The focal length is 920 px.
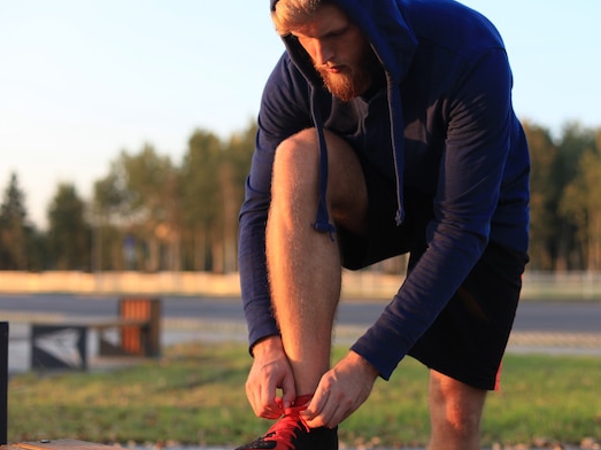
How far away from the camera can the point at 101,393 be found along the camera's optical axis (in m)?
9.76

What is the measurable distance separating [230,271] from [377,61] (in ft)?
228

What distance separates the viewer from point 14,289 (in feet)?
193

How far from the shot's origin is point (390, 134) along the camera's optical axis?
2.63 meters

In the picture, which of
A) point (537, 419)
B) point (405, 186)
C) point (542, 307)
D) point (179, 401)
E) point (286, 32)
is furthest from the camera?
point (542, 307)

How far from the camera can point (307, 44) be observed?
231 centimetres

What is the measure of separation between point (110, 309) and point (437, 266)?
28.1 m

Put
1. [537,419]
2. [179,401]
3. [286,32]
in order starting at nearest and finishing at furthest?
[286,32] < [537,419] < [179,401]

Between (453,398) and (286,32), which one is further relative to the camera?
(453,398)

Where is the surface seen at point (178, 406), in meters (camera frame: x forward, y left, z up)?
(8.35, 1.10, -1.65)

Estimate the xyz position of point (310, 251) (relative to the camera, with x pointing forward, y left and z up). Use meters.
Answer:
(2.42, -0.03, -0.07)

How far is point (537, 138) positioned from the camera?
55.4m

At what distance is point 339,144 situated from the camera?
2628mm

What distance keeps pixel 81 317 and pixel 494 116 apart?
76.3 ft

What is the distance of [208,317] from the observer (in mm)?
25025

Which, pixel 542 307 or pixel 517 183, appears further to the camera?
pixel 542 307

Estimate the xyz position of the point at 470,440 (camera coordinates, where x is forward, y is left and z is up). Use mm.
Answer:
(2943, -545, -691)

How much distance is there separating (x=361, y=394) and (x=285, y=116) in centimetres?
89

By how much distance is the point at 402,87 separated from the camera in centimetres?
252

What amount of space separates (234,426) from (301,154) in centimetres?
476

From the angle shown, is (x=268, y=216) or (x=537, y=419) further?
(x=537, y=419)

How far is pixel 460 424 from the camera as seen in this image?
2.93 m

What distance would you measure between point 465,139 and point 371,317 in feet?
71.8
